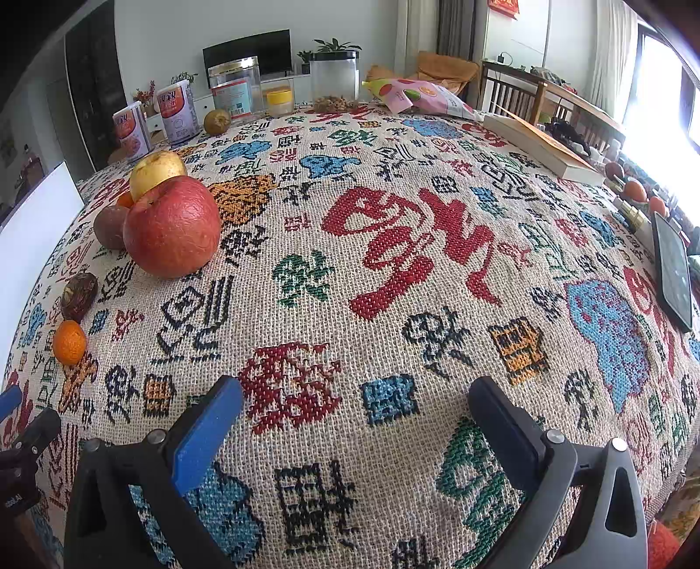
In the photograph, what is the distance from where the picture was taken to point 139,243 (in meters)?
0.11

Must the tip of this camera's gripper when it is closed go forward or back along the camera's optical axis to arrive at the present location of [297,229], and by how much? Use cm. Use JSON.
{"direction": "forward", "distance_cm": 4.8}

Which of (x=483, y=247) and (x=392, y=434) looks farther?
(x=483, y=247)

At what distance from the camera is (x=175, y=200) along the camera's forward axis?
115mm

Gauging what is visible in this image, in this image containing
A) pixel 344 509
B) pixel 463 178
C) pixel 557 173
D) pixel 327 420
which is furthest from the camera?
pixel 557 173

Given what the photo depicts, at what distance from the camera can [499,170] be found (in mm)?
243

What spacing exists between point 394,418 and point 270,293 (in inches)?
3.54

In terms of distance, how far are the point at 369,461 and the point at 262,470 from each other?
0.141ft

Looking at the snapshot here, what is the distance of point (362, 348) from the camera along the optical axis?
122mm

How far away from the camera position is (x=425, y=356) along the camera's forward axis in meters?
0.12

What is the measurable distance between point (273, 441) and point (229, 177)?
0.24m

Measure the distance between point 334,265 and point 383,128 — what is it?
27.9cm

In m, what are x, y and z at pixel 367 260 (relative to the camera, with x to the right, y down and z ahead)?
(0.008, -0.024, 0.157)

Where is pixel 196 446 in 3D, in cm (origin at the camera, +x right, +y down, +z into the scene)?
(-4.9, 4.5, 6.5)

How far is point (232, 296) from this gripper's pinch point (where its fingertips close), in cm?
8.1

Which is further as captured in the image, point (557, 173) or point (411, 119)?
point (411, 119)

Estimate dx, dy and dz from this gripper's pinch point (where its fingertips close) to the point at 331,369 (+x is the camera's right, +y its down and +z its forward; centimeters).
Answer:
(-1.1, -0.6, -1.2)

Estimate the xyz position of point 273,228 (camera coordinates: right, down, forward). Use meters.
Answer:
(-0.056, -0.051, 0.178)

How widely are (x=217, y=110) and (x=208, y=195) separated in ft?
1.11

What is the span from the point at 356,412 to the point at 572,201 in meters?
0.33

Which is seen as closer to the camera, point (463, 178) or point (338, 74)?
point (463, 178)

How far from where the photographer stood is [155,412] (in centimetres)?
9.8

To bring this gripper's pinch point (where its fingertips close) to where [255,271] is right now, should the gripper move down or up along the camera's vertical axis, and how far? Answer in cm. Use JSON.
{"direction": "up", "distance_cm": 5.4}

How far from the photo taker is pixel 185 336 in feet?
0.41

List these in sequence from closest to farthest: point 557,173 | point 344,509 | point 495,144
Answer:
point 344,509, point 557,173, point 495,144

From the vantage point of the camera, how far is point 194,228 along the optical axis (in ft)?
0.41

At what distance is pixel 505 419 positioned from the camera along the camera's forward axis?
7.3 cm
